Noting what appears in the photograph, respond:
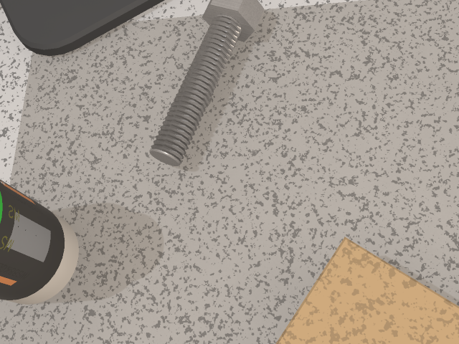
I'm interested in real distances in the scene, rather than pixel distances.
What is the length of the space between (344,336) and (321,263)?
2.05 inches

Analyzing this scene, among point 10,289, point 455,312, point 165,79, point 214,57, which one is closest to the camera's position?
point 455,312

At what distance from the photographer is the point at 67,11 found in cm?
28.3

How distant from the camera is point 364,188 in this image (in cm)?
23.3

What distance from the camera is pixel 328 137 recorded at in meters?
0.244

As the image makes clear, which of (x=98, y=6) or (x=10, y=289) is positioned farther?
(x=98, y=6)

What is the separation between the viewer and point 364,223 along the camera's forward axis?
0.227 m

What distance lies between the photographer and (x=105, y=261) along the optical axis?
0.785 ft

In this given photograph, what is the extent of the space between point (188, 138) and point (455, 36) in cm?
13.8

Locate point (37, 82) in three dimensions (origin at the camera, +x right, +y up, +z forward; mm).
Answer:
(-103, 48, 282)

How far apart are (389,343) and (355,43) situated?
150mm

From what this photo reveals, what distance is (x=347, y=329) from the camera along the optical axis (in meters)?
0.175

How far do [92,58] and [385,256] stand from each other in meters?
0.180

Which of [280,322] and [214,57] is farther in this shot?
[214,57]

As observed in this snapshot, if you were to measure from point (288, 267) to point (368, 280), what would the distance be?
5.1 centimetres

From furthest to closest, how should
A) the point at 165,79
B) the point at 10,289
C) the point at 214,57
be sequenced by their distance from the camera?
the point at 165,79
the point at 214,57
the point at 10,289

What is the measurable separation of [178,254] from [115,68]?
0.353 ft

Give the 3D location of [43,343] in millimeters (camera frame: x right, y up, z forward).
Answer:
(-82, -75, 230)

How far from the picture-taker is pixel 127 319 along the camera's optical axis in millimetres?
228

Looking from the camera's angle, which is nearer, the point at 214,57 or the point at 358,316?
the point at 358,316

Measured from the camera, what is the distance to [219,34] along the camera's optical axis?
0.826 ft

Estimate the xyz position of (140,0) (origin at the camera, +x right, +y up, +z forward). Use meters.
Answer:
(-0.047, 0.091, 0.279)

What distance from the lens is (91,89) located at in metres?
0.275
